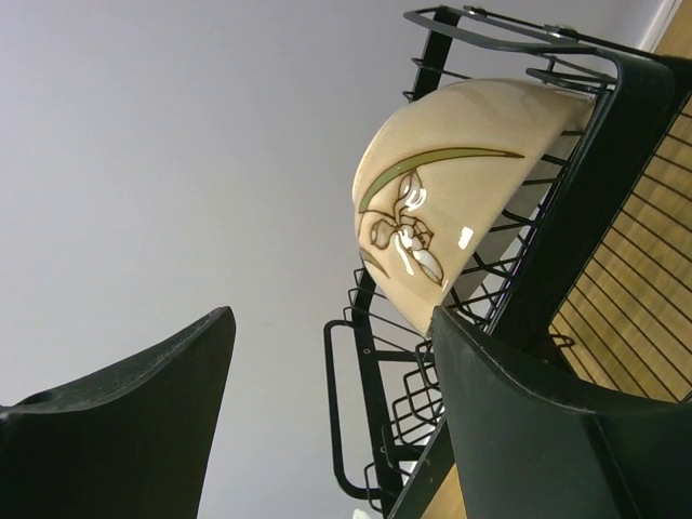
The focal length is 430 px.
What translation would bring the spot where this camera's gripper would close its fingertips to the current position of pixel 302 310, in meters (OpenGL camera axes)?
(-0.058, -0.048, -0.436)

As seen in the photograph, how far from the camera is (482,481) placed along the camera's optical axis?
0.317 feet

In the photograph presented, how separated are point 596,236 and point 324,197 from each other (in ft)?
1.222

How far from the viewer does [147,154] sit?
0.454m

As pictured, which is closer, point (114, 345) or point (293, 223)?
point (293, 223)

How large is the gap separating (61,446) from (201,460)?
6.3 centimetres

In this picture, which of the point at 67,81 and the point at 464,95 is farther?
the point at 67,81

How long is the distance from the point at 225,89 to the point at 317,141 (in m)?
0.104

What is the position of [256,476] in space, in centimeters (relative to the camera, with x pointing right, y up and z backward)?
(-17.7, -41.3, -81.2)

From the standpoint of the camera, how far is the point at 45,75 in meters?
0.409

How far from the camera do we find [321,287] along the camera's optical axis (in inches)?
22.22

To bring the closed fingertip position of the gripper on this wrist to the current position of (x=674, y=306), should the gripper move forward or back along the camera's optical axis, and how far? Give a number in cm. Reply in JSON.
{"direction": "forward", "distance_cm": 18.9}

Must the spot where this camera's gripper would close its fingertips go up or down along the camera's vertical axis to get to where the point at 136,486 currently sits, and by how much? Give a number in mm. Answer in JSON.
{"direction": "down", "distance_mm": 24}

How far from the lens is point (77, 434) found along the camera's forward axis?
64 mm

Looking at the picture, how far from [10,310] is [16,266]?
7.2cm

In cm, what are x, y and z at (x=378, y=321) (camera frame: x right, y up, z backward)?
(4.3, -8.5, -60.5)

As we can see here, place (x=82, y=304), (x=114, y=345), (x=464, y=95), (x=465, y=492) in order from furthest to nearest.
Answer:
(x=114, y=345) > (x=82, y=304) > (x=464, y=95) > (x=465, y=492)

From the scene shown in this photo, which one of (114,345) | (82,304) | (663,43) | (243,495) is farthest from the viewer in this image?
(243,495)

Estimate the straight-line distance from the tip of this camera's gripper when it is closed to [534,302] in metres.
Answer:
0.075

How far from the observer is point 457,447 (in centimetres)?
12.0

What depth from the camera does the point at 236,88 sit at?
41.8 centimetres

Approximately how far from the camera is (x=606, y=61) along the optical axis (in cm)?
12.6

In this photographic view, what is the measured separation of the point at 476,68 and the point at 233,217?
0.309 metres

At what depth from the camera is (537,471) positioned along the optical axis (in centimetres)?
6.8

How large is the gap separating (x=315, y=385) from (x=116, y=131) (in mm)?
450

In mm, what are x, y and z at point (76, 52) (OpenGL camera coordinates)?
(-260, 199, -399)

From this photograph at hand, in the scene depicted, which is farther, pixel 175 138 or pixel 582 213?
pixel 175 138
